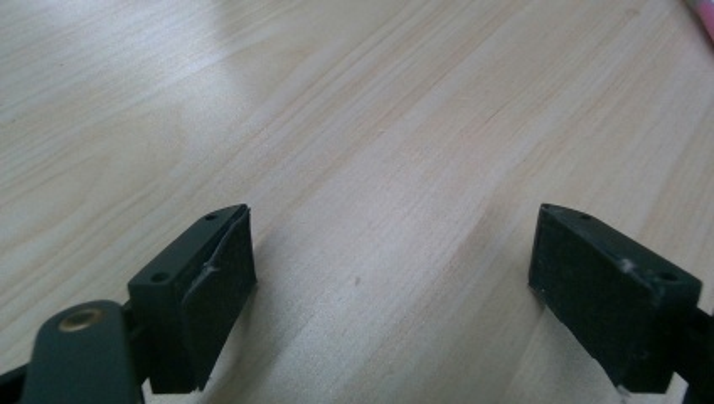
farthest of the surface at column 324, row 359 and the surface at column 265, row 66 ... surface at column 265, row 66
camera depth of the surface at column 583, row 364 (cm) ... 9.8
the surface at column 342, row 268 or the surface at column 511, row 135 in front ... surface at column 342, row 268
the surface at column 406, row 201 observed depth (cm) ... 12.0
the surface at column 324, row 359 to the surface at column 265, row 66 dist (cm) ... 11.2
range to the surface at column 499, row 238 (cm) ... 11.5
